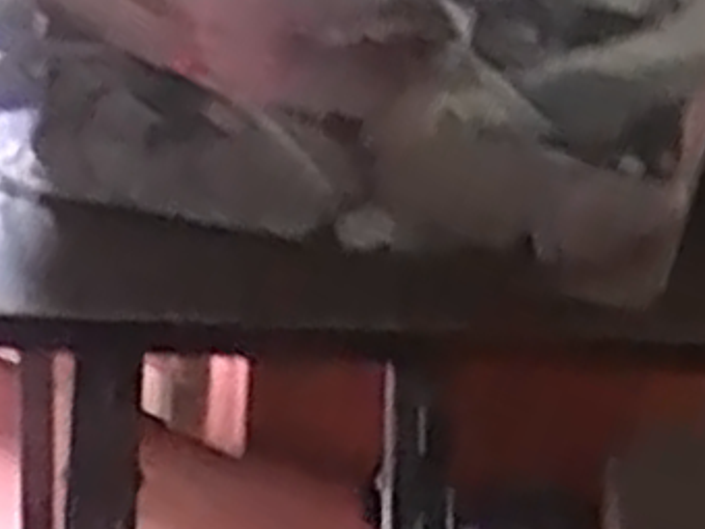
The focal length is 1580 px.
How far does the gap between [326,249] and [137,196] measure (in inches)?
3.09

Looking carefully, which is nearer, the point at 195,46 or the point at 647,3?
the point at 195,46

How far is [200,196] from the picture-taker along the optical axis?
0.576 m

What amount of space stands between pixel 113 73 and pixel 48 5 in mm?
33

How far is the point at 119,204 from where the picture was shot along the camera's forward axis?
23.23 inches

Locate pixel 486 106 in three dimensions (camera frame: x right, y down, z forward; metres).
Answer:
(0.046, -0.054, 0.545)

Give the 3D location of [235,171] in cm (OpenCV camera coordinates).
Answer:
(-4.2, -3.3, 56.2)

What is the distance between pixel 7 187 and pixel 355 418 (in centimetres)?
110.4

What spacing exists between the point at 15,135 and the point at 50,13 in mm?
59

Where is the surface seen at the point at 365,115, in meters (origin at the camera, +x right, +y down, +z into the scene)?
(0.005, -0.053, 0.563)

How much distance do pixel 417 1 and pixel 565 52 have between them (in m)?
0.074

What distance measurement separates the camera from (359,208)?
578 millimetres

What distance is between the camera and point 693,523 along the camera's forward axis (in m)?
0.535

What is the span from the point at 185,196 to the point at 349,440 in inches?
44.59

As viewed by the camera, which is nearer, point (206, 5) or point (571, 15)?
point (206, 5)

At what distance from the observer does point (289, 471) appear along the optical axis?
175.7 centimetres

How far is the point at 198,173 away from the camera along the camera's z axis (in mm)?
570

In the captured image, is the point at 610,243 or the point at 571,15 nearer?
the point at 610,243

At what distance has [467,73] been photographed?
0.546 m

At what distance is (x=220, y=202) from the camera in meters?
0.572

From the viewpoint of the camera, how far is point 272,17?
0.540m
